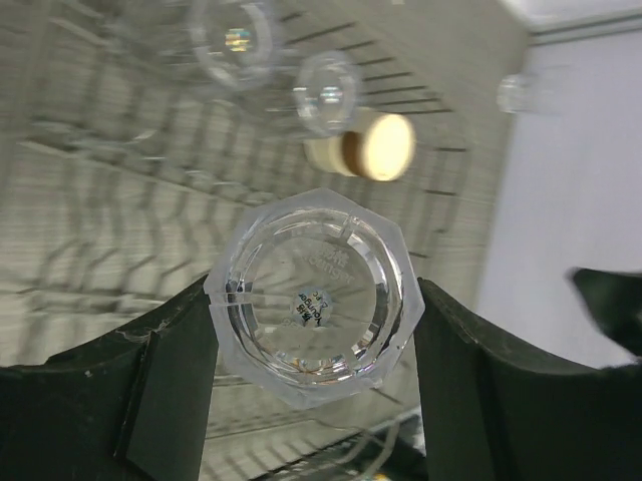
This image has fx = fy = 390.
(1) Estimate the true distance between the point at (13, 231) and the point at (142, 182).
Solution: approximately 9.4cm
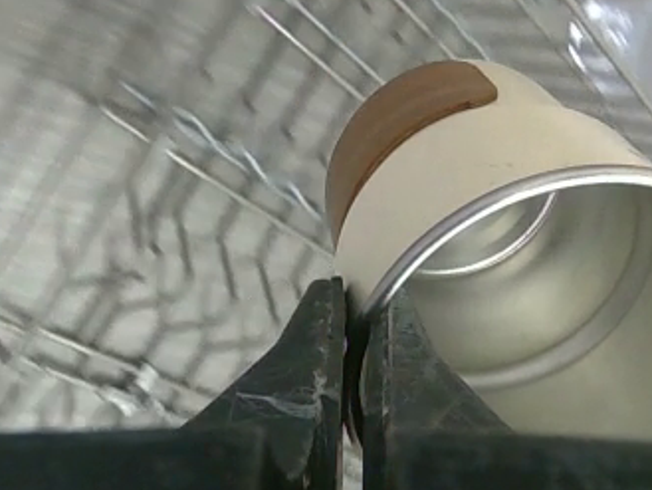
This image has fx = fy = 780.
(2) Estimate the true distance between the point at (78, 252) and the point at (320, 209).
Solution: approximately 13.8cm
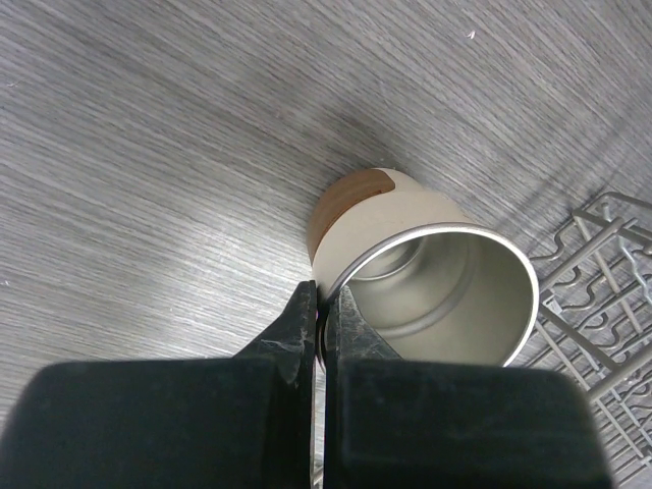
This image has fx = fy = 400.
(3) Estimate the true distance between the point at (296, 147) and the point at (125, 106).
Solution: approximately 7.1cm
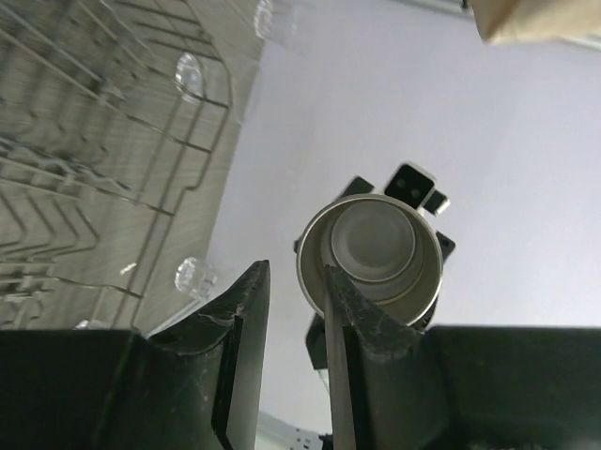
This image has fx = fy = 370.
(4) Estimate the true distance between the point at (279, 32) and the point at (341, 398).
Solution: approximately 69.0cm
